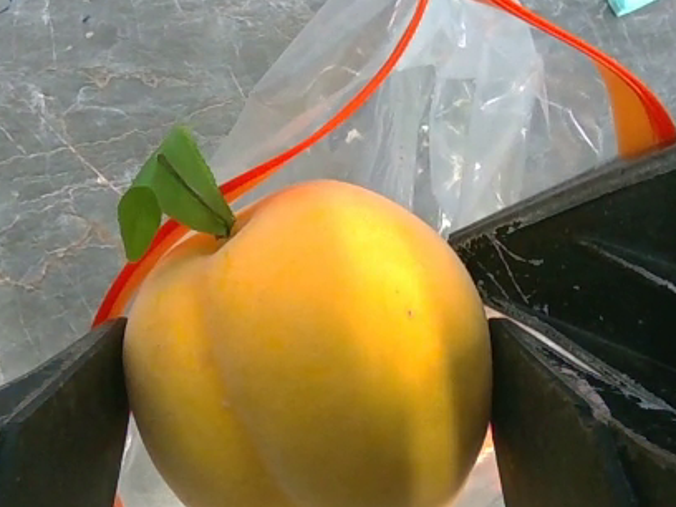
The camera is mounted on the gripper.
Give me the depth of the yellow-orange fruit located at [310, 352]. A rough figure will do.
~11 centimetres
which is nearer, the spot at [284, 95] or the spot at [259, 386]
The spot at [259, 386]
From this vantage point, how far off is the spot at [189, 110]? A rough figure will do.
~31 centimetres
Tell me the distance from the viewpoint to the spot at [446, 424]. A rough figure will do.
~12 centimetres
